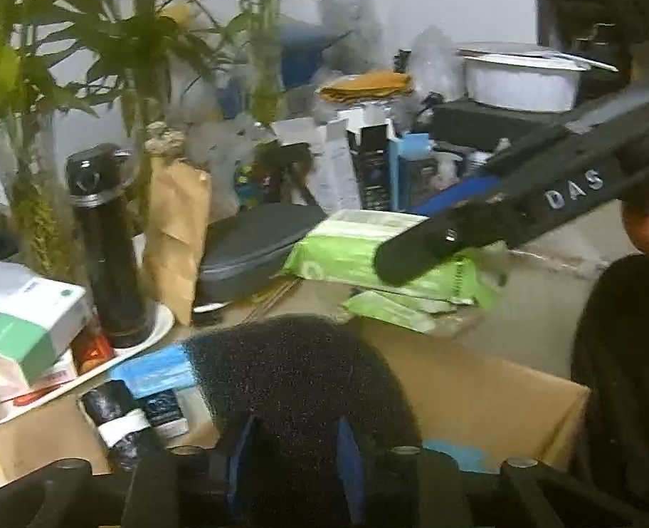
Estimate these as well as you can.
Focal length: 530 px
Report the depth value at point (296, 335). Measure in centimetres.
Around 15.2 centimetres

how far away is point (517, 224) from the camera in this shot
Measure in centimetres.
Around 17.4 centimetres

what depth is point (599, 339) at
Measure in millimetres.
Around 343 millimetres

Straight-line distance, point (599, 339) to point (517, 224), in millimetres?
Around 225 millimetres

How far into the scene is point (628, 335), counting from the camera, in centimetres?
Around 32.3 centimetres

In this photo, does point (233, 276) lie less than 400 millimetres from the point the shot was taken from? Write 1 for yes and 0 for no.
0

